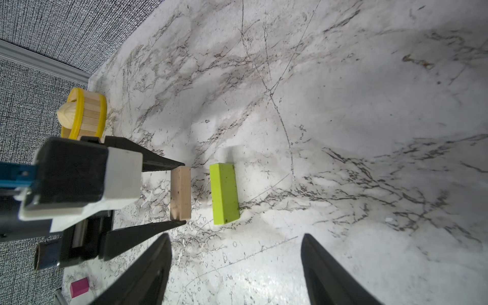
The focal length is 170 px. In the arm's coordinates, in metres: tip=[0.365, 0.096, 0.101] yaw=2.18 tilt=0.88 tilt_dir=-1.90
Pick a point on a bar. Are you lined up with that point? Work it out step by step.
Bar: pixel (224, 194)
Where the gripper would land, going straight down: (288, 217)
Gap right in the picture ~ -0.058 m
Gap up in the picture ~ 0.021 m
Picture right, in the arm's axes = (cos(yaw), sin(yaw)) = (cos(2.18), sin(2.18)) = (-0.572, 0.820)
Picture up, in the arm's axes = (-sin(yaw), cos(yaw)) = (-0.820, -0.572)
Move = gap right * picture right + gap up * picture up = -0.058 * (-0.572, 0.820) + 0.021 * (-0.820, -0.572) = (0.016, -0.060) m
Target = tip + move = (0.365, 0.096) + (0.016, -0.060) = (0.381, 0.036) m
Distance to move = sqrt(0.016**2 + (-0.060)**2) = 0.062 m
Lined up (within 0.02 m)? 0.062 >= 0.02, so no
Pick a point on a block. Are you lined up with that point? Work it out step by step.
Block: pixel (180, 192)
Where the gripper would land, going straight down: (288, 217)
Gap right in the picture ~ -0.114 m
Gap up in the picture ~ 0.022 m
Picture right, in the arm's axes = (cos(yaw), sin(yaw)) = (cos(2.18), sin(2.18)) = (-0.572, 0.820)
Picture up, in the arm's axes = (-sin(yaw), cos(yaw)) = (-0.820, -0.572)
Move = gap right * picture right + gap up * picture up = -0.114 * (-0.572, 0.820) + 0.022 * (-0.820, -0.572) = (0.047, -0.106) m
Target = tip + move = (0.365, 0.096) + (0.047, -0.106) = (0.412, -0.010) m
Distance to move = sqrt(0.047**2 + (-0.106)**2) = 0.116 m
Lined up (within 0.02 m)? 0.116 >= 0.02, so no
